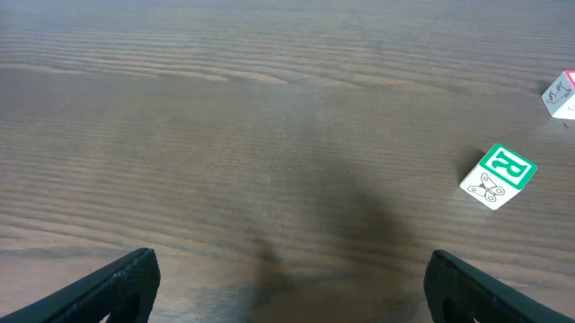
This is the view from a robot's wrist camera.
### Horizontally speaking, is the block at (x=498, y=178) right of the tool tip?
Yes

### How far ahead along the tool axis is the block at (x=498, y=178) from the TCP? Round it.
10 centimeters

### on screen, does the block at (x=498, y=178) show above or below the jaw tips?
Above

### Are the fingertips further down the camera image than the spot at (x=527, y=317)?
No

